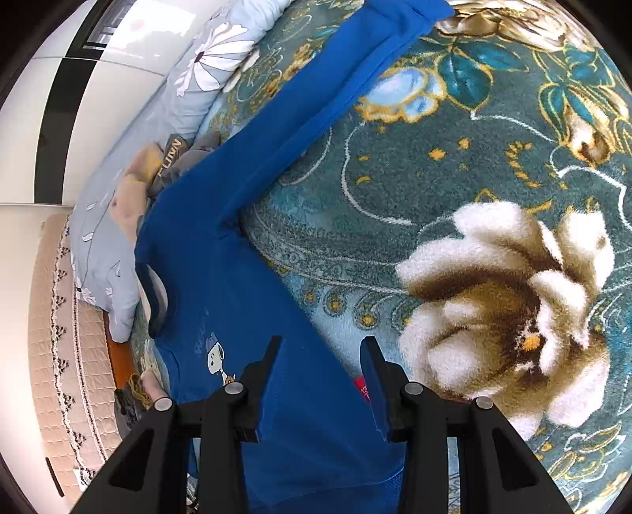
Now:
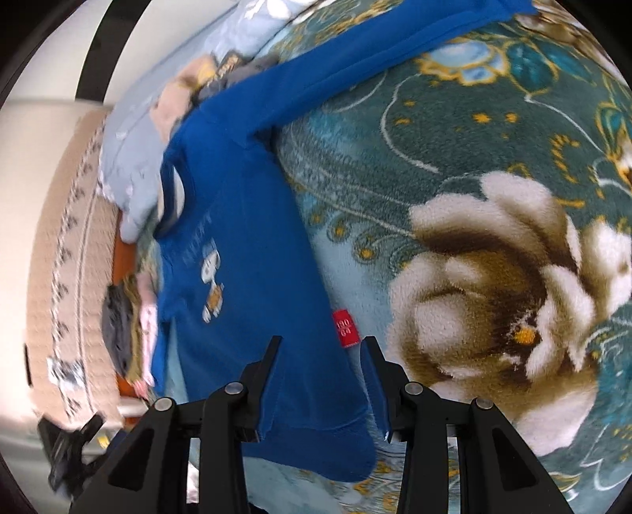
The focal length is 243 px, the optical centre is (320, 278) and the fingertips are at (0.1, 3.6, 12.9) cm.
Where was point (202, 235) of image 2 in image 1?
[204, 332]
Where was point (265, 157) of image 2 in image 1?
[239, 243]
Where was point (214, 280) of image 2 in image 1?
[223, 370]
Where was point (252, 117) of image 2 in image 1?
[214, 205]
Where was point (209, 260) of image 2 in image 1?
[212, 352]
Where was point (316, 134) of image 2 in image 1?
[282, 211]
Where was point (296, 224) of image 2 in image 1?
[290, 305]
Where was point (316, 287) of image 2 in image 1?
[328, 358]
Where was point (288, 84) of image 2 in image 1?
[239, 163]
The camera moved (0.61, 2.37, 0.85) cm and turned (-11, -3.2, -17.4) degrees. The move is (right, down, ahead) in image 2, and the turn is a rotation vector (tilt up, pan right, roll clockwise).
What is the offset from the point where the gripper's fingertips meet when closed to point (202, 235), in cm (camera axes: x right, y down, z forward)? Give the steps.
In image 1: (204, 332)
Lens distortion: too large to triangulate
Estimated depth ≈ 31.1 cm
Right of the camera ≈ -16.8 cm
Down from the camera ≈ -6.2 cm
From the fingertips = (right, down, depth) - fingertips = (-16.8, -6.2, 31.1) - (0.1, 3.6, 12.9) = (-16.9, -9.8, 18.2) cm
Is that point where the fingertips would close? no
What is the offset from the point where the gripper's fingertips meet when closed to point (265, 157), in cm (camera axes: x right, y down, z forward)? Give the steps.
In image 1: (239, 243)
Lens distortion: too large to triangulate
Estimated depth ≈ 21.9 cm
Right of the camera ≈ -5.6 cm
Down from the camera ≈ -12.3 cm
From the fingertips = (right, down, depth) - fingertips = (-5.6, -12.3, 21.9) - (0.1, 3.6, 12.9) = (-5.7, -15.9, 9.0) cm
Is that point where the fingertips would close? no
